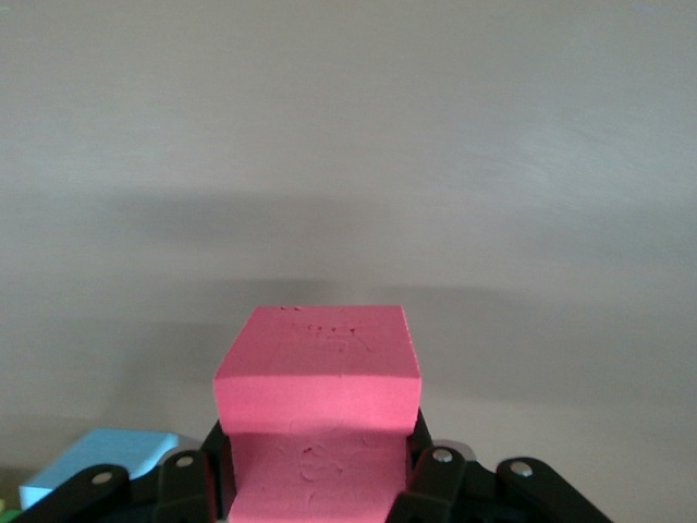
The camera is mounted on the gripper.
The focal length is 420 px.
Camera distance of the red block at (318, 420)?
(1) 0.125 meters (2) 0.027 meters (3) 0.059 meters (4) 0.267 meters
(1) 0.125 meters
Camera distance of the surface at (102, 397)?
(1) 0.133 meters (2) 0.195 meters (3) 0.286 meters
(3) 0.286 meters
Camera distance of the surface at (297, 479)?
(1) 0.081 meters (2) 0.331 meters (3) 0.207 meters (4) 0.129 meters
(4) 0.129 meters
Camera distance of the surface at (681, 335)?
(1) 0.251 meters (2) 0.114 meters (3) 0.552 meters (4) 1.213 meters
(1) 0.251 meters
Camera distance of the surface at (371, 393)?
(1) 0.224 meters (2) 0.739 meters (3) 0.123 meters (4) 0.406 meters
(3) 0.123 meters
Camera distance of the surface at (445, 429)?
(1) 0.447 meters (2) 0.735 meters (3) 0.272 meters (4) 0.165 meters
(3) 0.272 meters
